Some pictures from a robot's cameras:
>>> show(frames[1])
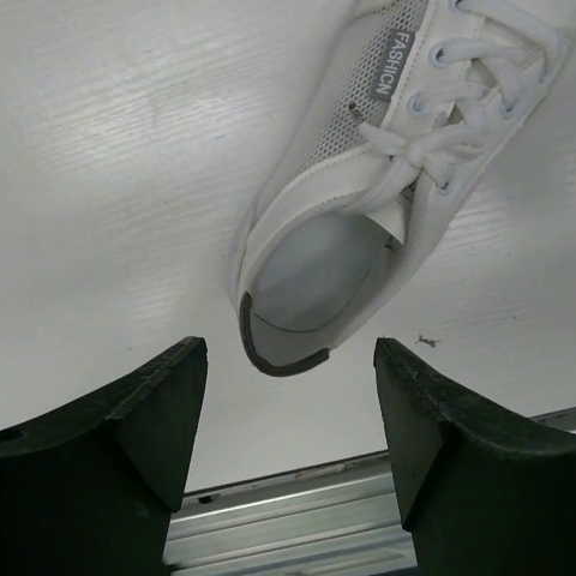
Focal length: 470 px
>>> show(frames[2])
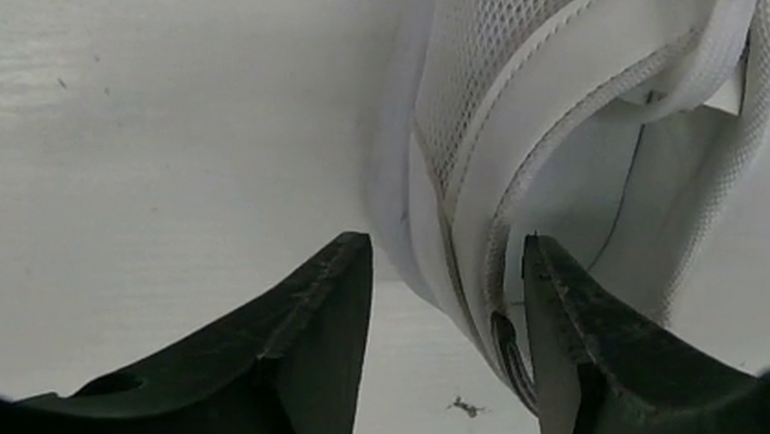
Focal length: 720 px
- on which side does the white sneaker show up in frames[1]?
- right
